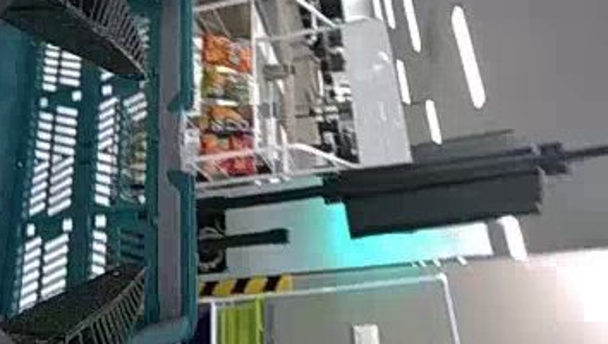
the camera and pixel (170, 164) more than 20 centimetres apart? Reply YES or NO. YES
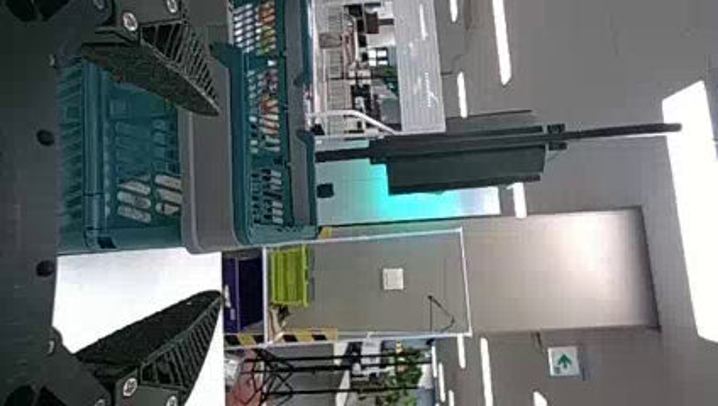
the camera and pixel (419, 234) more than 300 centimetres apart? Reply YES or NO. NO
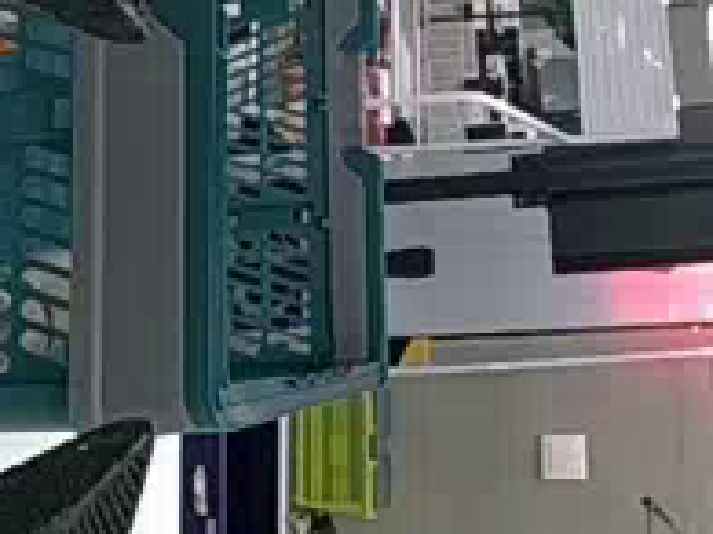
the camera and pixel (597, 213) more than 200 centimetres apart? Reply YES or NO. NO
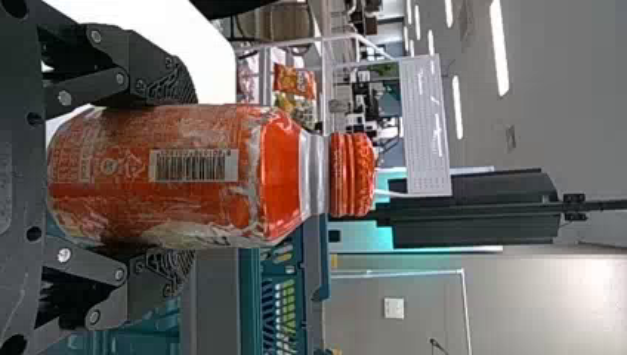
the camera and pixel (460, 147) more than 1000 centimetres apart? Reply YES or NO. NO
